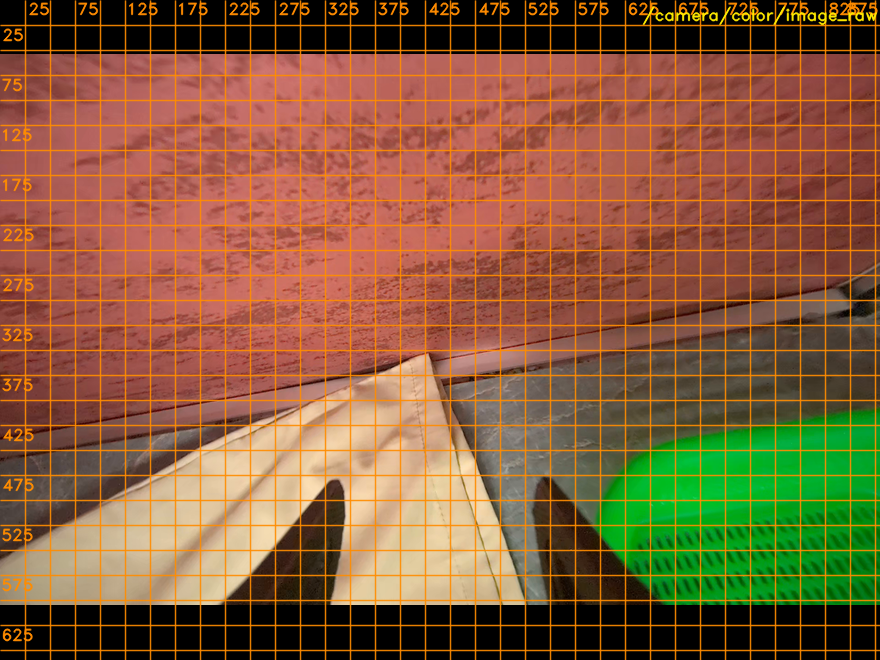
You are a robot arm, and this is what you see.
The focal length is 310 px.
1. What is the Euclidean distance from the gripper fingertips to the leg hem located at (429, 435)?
0.181 m
